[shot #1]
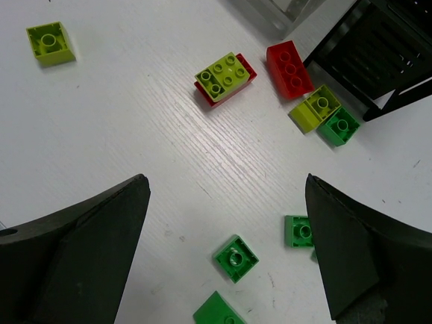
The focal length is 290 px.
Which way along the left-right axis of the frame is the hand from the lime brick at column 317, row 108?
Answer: Left
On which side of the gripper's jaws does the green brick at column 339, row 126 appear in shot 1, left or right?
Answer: Right
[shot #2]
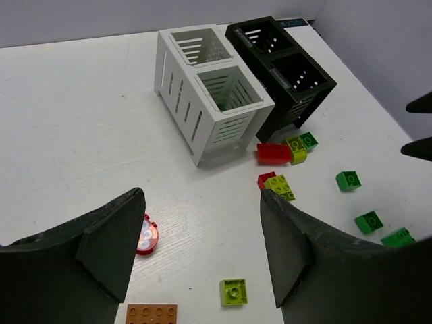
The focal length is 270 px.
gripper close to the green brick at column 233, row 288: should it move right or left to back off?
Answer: Left
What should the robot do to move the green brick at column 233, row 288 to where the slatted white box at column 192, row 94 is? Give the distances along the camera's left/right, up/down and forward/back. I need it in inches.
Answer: Left: 2.3 in, up: 10.7 in, forward: 0.7 in
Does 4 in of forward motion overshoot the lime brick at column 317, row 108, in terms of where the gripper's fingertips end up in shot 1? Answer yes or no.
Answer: No
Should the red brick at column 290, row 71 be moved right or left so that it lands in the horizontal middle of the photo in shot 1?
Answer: Left
